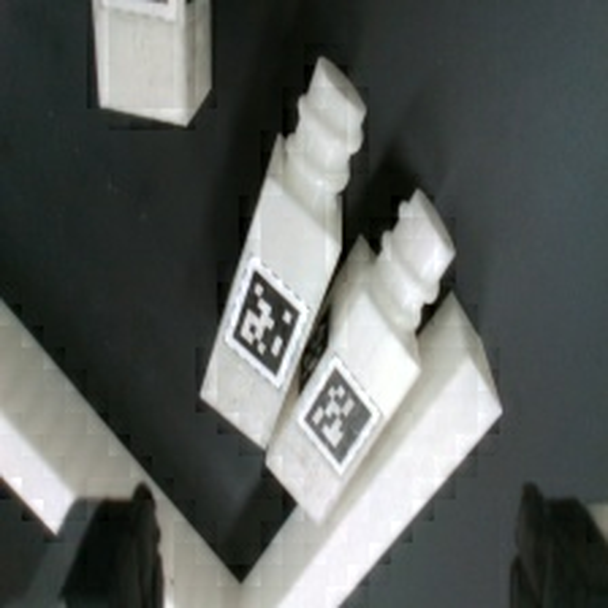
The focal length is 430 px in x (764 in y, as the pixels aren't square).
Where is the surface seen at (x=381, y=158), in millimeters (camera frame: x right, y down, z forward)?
(30, -32, 174)

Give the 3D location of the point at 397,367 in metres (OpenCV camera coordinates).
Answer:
(0.034, 0.015, 0.164)

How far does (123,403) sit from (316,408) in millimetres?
105

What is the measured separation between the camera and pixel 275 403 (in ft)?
0.57

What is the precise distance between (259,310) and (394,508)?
0.08 meters

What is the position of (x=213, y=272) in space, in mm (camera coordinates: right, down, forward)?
(-43, -7, 193)

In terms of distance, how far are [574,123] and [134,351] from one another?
0.20 m

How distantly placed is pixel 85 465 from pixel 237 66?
0.13 meters

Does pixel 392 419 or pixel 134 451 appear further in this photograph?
pixel 134 451

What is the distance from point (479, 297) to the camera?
18.7 cm

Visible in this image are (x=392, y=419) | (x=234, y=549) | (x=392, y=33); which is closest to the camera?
(x=392, y=33)

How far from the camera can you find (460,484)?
215mm

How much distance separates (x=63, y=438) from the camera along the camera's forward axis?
0.20m

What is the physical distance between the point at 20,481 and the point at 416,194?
0.19 m

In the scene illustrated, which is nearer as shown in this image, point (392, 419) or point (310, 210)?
point (310, 210)

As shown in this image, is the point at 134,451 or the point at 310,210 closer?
the point at 310,210

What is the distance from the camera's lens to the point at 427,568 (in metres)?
0.23

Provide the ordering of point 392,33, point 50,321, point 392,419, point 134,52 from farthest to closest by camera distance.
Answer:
point 50,321, point 392,419, point 392,33, point 134,52

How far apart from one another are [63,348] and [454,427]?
7.17 inches

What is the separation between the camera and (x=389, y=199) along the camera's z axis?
17.8 centimetres

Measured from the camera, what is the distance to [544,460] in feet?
0.68

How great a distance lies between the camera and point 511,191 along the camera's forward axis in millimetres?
174

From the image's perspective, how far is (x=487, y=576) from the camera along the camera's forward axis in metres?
0.23
